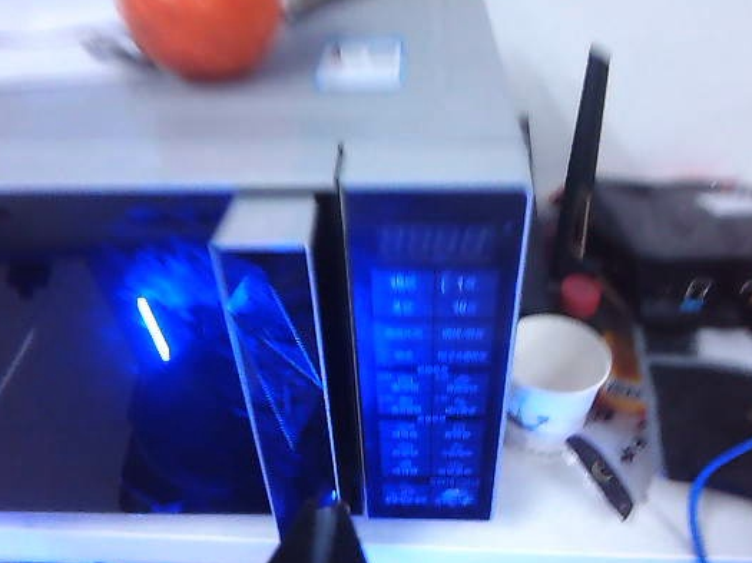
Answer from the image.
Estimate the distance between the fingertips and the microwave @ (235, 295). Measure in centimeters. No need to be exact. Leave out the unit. 16
